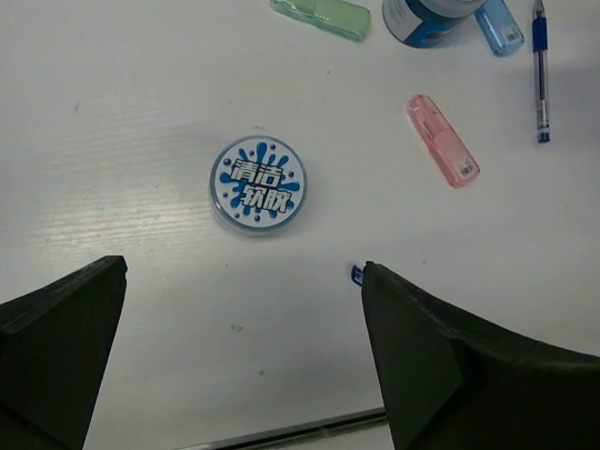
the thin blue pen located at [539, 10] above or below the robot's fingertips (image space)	above
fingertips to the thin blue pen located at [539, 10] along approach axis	314 mm
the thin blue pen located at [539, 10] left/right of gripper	right
